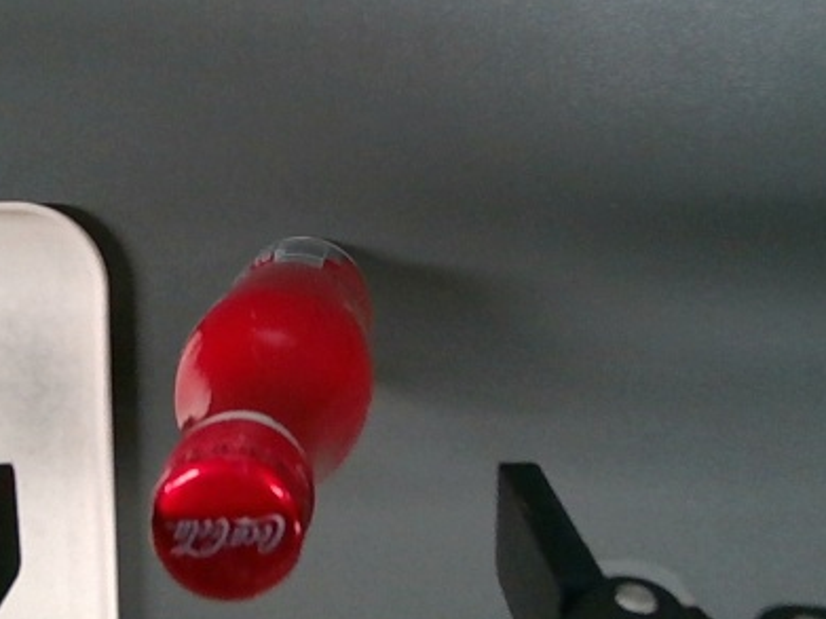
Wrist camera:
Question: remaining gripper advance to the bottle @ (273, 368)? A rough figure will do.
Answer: Looks like 0.02 metres.

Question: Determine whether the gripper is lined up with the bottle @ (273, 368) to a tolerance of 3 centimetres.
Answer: Yes.

